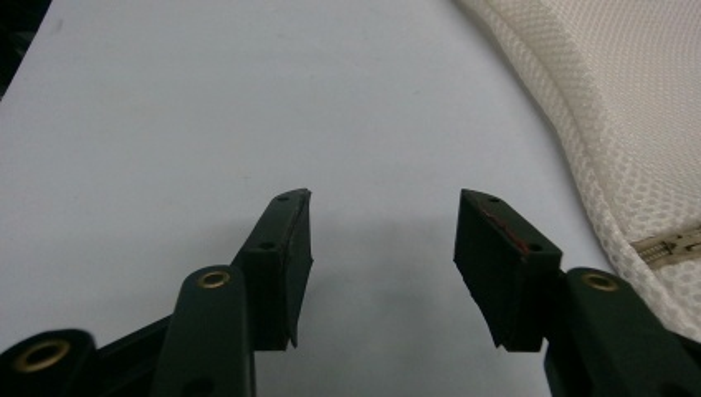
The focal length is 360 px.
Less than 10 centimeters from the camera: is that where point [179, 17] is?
no
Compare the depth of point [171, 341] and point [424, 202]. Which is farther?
point [424, 202]
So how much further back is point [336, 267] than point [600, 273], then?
5.6 centimeters
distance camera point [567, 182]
15.6 centimeters
